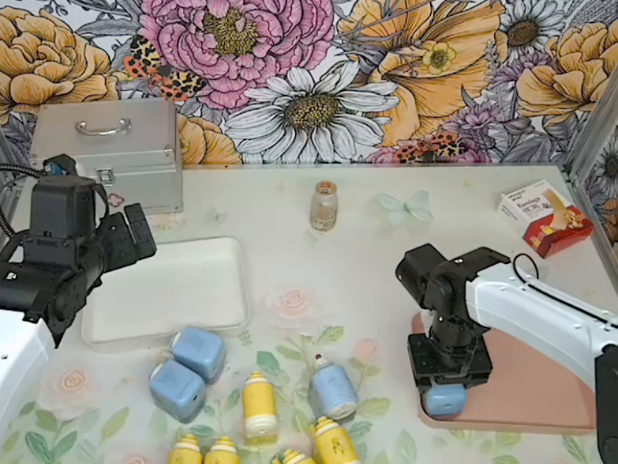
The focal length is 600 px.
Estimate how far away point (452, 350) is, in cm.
76.5
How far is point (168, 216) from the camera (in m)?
1.153
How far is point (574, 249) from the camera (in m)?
1.106
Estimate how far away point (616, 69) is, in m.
1.095
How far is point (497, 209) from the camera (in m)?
1.163
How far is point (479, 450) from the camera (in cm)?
87.5
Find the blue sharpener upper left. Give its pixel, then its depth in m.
(201, 353), 0.891 m
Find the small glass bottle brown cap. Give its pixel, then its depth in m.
(323, 208), 1.130 m
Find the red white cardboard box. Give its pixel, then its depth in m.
(544, 220), 1.097 m
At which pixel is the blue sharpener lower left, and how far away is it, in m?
(180, 393), 0.848 m
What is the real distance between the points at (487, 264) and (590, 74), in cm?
64.7
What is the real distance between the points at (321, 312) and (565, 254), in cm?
46.9
